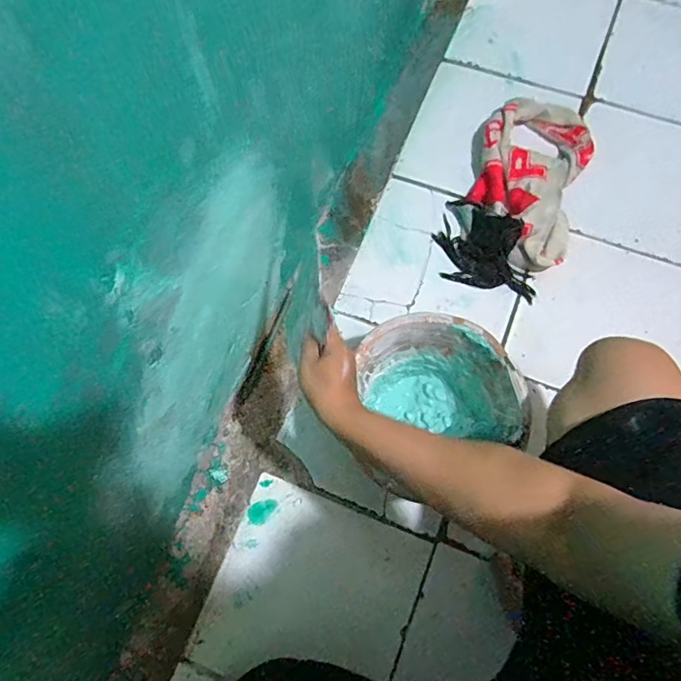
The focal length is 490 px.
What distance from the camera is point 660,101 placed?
1.183 meters

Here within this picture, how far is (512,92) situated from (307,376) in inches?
33.51

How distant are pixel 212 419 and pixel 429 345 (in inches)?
13.51

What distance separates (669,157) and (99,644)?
55.03 inches

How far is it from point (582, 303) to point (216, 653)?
84.4 cm

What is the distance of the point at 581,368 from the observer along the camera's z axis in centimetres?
57.8

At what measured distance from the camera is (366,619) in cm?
72.7

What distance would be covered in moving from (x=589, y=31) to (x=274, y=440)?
3.417ft

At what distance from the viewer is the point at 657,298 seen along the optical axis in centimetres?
87.6

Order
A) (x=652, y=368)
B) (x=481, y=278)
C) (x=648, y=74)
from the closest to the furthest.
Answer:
(x=652, y=368) < (x=481, y=278) < (x=648, y=74)

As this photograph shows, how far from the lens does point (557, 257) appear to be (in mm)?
856

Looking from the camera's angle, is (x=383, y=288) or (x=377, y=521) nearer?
(x=377, y=521)

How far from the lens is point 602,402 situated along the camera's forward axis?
0.556 meters

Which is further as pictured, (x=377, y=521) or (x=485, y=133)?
(x=485, y=133)

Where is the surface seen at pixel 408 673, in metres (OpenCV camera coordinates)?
(0.100, 0.493, 0.698)

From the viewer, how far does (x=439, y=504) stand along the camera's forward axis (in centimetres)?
45.2

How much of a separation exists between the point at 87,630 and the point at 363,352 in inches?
22.63

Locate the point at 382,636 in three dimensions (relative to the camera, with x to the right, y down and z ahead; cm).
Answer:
(6.4, 44.9, 71.9)

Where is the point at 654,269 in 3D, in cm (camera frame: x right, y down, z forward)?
(54.7, -12.2, 87.5)

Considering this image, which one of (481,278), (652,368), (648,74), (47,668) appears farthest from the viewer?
(648,74)

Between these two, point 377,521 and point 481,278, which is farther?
point 481,278

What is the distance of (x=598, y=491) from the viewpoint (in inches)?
14.94

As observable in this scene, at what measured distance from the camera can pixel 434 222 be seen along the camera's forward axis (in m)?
0.926
